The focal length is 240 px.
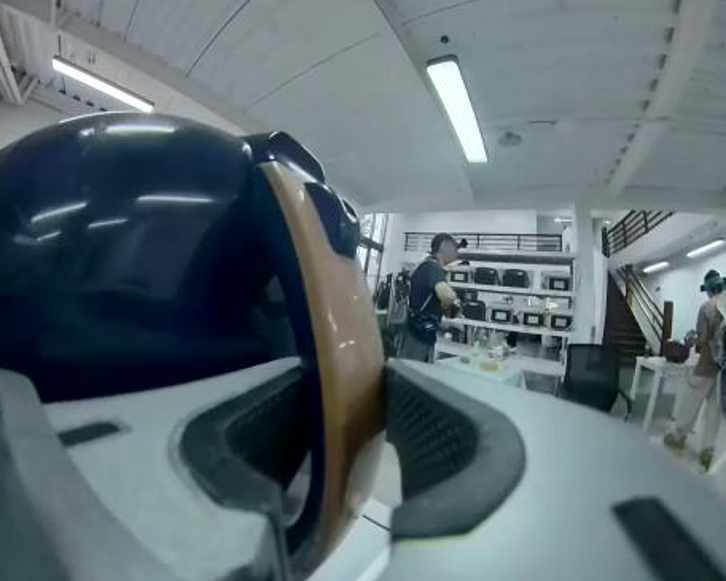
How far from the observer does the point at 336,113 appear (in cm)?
191.8

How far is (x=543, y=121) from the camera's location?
4.891ft

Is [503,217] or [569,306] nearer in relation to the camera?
[569,306]

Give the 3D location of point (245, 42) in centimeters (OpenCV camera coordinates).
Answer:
(-89.6, -180.7, 109.3)

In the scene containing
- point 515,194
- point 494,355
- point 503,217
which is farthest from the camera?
point 503,217

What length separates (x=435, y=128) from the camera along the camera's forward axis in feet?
6.215

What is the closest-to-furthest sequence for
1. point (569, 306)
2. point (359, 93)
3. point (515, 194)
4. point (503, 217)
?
point (359, 93) < point (569, 306) < point (515, 194) < point (503, 217)

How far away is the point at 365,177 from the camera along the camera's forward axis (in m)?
3.172

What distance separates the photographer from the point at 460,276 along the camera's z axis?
2.855 m

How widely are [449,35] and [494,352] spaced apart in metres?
2.527

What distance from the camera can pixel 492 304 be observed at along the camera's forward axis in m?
2.664

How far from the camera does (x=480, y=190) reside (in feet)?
9.952

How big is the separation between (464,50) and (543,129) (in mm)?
1155

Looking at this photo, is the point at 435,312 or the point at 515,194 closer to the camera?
the point at 435,312

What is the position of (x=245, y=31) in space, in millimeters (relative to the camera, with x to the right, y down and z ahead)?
(-855, -1800, 991)

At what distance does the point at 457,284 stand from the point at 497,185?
1.491 meters

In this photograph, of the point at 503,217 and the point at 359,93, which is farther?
the point at 503,217

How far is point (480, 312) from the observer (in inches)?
107.80

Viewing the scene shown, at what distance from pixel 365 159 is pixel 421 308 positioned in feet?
6.721

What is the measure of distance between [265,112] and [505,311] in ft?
11.312

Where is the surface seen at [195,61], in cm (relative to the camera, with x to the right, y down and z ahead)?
(-148.5, -190.1, 121.8)

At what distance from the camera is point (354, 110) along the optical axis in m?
1.840

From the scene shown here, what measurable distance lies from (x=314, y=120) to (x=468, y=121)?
154.9 cm
